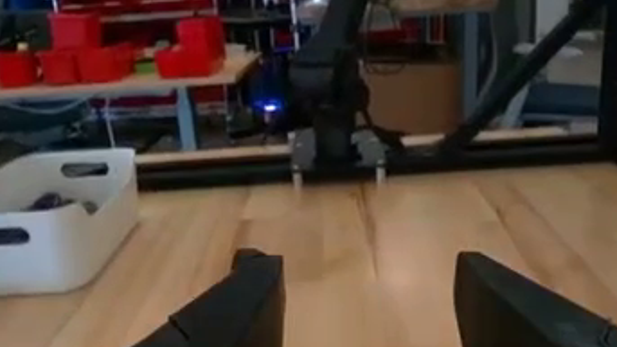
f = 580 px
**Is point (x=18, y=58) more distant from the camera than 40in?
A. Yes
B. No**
A.

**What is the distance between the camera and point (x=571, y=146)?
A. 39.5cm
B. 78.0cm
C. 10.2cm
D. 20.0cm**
B.

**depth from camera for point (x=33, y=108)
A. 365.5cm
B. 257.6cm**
A.

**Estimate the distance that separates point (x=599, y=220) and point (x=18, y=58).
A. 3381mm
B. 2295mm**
B.

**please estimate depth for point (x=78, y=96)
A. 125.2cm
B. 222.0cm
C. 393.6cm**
B.

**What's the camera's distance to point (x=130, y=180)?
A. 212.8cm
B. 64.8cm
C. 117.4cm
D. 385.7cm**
B.

